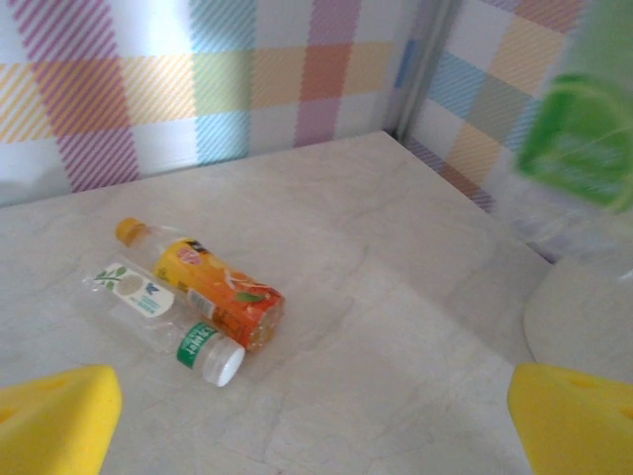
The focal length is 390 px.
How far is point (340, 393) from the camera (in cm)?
37.3
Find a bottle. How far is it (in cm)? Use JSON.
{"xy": [242, 307], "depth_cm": 35.6}
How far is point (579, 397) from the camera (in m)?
0.072
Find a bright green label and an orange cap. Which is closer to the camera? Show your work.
Bright green label: pixel (201, 332), depth ≈ 34.3 cm
Orange cap: pixel (131, 227), depth ≈ 42.2 cm
Depths: 34.3 < 42.2
Closer to the camera: bright green label
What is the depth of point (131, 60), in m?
0.454
